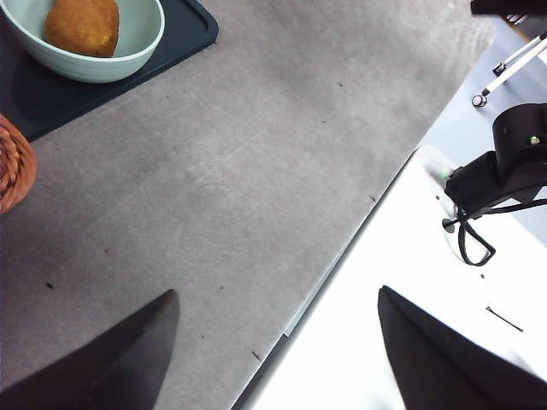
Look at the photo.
Q: distance between the brown kiwi fruit at pixel (82,26) and point (79,327)? (in inches) Round it.

9 inches

depth from camera for point (79,327)
(in inches) Round it.

10 inches

Roughly how far is point (296,357) from point (422,61) in the actual scene? (in inches) Round it.

20 inches

How far away from the viewer does the brown kiwi fruit at pixel (82,26) sit? (in inches) Round it.

12 inches

How far is point (79,119) located from point (332,28)? (in inches) Round it.

15 inches

Compute the norm of the vector from point (94,247) to point (117,348). (in inches) Round it.

9 inches

Is point (422,61) further back in the scene than point (117,348)? (yes/no)

yes

